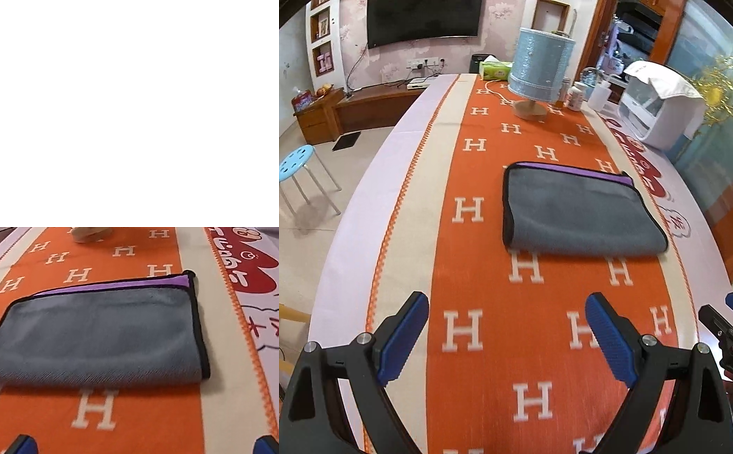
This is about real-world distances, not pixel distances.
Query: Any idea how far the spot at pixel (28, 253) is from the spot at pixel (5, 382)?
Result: 41.6 cm
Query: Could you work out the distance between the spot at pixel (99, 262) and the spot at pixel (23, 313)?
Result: 17.9 cm
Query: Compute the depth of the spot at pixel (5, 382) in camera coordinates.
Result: 27.7 cm
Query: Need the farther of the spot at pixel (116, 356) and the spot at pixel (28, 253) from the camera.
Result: the spot at pixel (28, 253)
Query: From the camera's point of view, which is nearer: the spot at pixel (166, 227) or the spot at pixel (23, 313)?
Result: the spot at pixel (23, 313)
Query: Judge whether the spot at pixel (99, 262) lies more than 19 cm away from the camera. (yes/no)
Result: yes
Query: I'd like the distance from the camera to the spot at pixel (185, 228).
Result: 55.7 cm
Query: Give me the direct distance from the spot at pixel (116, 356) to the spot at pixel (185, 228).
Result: 41.8 cm
